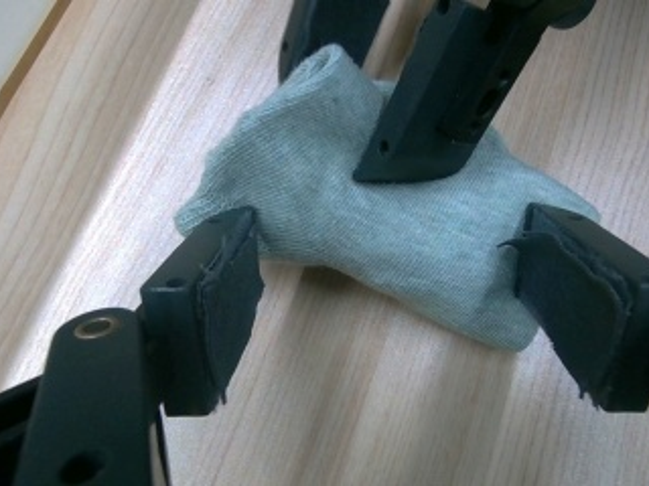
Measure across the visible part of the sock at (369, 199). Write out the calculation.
Physical size ≈ 6.4 cm
Opposite edges: (236, 127), (512, 277)
Apparent size = √((512 − 236)² + (277 − 127)²) = 314 px
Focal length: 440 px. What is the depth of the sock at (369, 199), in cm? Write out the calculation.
Distance = focal length × physical size ÷ apparent size = 440 × 6.4 ÷ 314 = 9.0 cm
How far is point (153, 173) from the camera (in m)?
0.129
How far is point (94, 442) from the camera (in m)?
0.047
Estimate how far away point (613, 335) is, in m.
0.067
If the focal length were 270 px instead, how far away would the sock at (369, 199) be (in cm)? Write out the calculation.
Distance = focal length × physical size ÷ apparent size = 270 × 6.4 ÷ 314 = 5.5 cm
